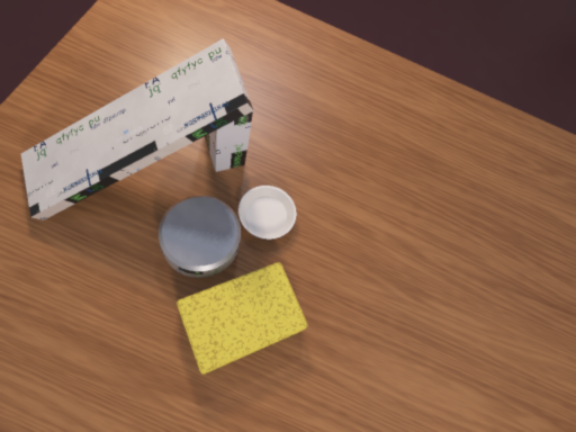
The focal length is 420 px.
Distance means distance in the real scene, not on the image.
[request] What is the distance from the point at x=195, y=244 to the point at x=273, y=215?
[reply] approximately 105 mm
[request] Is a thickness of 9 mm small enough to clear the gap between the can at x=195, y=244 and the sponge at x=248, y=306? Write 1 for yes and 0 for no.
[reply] 1
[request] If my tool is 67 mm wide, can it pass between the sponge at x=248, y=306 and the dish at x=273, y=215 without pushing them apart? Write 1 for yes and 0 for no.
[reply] 0
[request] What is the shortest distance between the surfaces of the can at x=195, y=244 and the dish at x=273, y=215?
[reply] approximately 6 mm
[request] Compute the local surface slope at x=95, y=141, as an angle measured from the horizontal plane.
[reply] approximately 29 deg
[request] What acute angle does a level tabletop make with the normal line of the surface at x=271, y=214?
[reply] approximately 90 deg
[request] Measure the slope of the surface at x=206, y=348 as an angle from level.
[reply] approximately 0 deg
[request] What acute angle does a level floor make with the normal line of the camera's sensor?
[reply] approximately 65 deg
